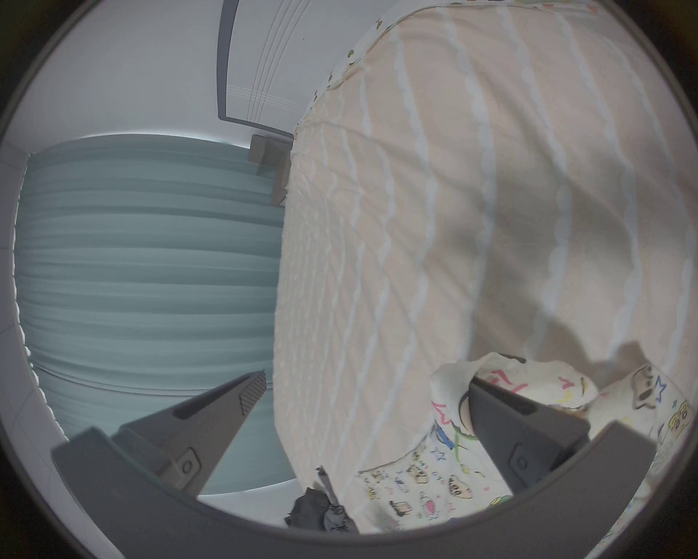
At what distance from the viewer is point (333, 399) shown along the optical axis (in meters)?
0.444

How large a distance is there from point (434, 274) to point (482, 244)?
0.068 meters

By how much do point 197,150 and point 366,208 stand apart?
1.351 metres

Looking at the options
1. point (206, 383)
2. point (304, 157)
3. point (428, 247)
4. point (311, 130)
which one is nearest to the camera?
point (428, 247)

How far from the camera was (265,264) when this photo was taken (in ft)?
4.065

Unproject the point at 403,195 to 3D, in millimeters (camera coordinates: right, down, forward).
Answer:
(81, -124, 258)

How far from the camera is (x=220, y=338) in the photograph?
3.671 feet

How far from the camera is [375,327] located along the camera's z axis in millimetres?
321

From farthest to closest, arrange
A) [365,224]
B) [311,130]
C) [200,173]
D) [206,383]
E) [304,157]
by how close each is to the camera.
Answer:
[206,383]
[200,173]
[304,157]
[311,130]
[365,224]

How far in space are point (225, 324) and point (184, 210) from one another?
2.603 feet

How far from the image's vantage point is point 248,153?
103.9 cm

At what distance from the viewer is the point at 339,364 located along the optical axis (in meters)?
0.422

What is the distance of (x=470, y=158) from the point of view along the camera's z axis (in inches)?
6.27

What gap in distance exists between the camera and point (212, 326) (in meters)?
1.084

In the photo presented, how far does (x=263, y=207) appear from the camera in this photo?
3.931 ft

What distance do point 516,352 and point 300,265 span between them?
0.643 m

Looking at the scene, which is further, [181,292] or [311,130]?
[181,292]

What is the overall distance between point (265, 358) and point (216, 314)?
1.637 feet

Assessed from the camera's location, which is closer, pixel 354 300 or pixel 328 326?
pixel 354 300

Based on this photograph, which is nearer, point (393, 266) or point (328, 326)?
point (393, 266)

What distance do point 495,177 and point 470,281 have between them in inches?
4.51

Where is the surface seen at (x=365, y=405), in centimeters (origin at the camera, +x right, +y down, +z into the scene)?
(3.5, 25.0, 33.2)

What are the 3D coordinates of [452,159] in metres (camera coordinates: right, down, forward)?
(0.118, -0.136, 0.174)
